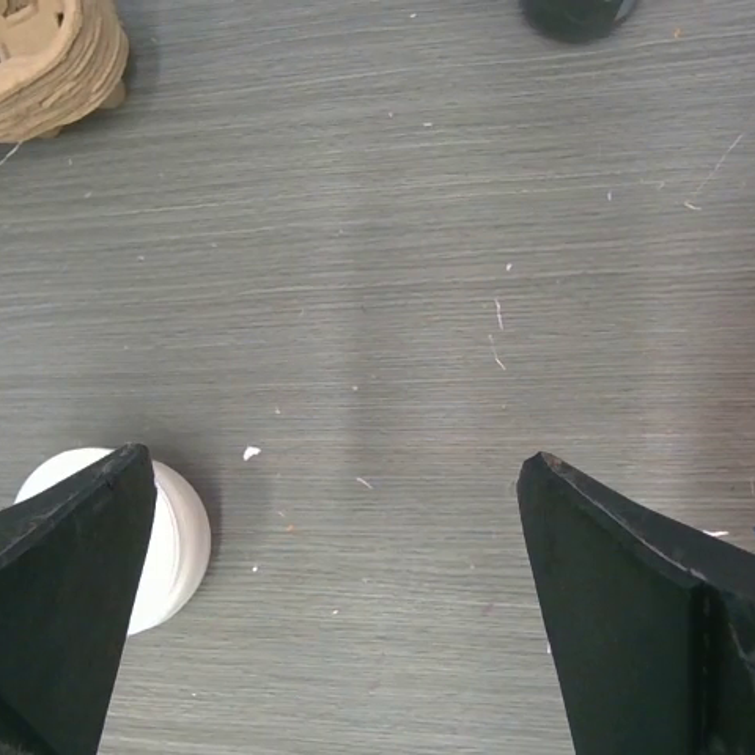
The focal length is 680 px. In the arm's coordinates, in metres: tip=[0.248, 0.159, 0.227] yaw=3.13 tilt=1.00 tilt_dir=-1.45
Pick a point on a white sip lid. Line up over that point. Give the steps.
White sip lid: pixel (178, 541)
Where the gripper would land: (423, 465)
Offset right in the image ≈ -0.114 m
Offset up in the image ≈ -0.037 m
Image right, in the arm's axes = (cos(yaw), sin(yaw)) = (cos(3.13), sin(3.13)) = (-1.000, 0.012)
Image up, in the arm's axes = (-sin(yaw), cos(yaw)) = (-0.012, -1.000)
Move = offset right × image right + offset up × image up = -0.114 × (-1.000, 0.012) + (-0.037) × (-0.012, -1.000) = (0.114, 0.036) m
Goal = tip + move = (0.248, 0.159) + (0.114, 0.036) = (0.362, 0.195) m
Length of the move = √(0.114² + 0.036²) = 0.120 m
Lined up before the move (within 0.02 m)? 0.120 ≥ 0.02, so no
